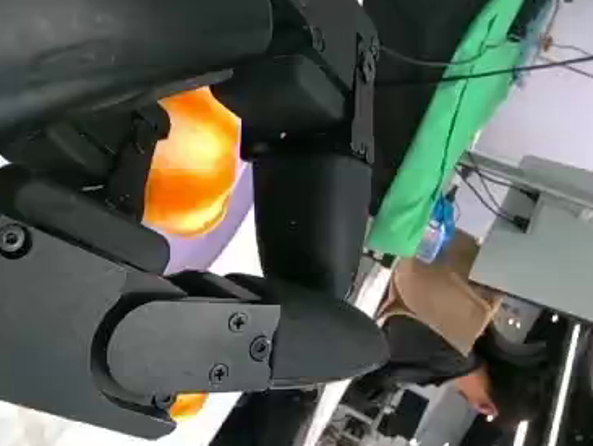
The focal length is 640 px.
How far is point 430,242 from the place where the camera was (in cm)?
135.9

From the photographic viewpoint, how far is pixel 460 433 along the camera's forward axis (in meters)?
6.388

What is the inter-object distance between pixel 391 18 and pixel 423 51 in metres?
0.059

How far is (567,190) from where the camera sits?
1.522 m

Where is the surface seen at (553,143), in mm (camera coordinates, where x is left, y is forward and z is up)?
(-882, 2210, 275)

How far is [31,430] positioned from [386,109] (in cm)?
66.9

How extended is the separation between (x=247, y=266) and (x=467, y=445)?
6.312m

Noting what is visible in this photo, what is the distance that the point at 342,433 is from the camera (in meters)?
6.529

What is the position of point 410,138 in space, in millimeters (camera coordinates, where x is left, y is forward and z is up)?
(-162, 913, 120)

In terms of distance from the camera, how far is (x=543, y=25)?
147.2 cm

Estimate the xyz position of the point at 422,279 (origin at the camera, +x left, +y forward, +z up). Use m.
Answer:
(-0.270, 1.386, -0.123)

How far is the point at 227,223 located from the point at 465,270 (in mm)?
1053

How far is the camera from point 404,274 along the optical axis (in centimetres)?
139.0

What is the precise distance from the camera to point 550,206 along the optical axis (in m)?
1.519

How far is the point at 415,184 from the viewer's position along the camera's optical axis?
952 millimetres

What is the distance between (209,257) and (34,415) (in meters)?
0.151

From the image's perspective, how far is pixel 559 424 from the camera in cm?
551.3
